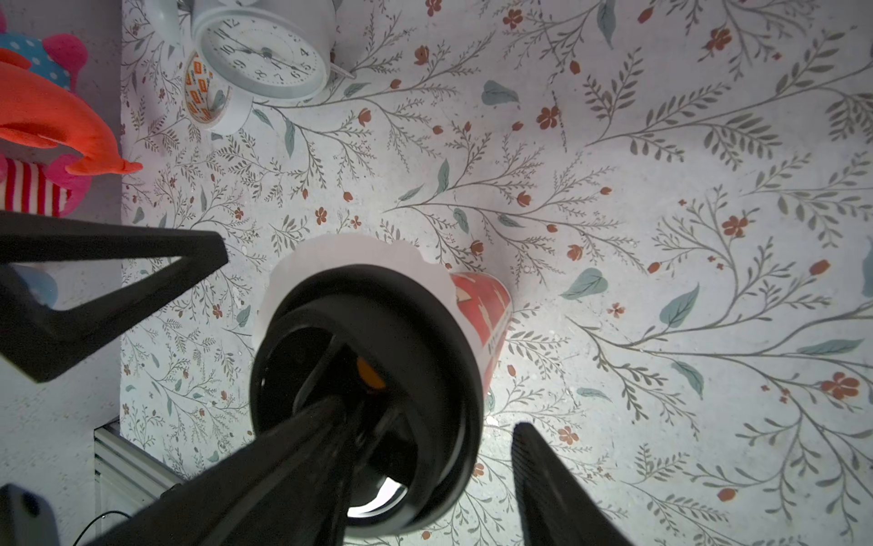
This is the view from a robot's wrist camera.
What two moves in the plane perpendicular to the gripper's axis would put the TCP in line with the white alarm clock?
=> 5.6 inches left / 5.1 inches up
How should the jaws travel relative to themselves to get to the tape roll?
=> 9.9 inches left / 2.9 inches up / 12.5 inches forward
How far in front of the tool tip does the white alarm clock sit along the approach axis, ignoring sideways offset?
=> 9.5 inches
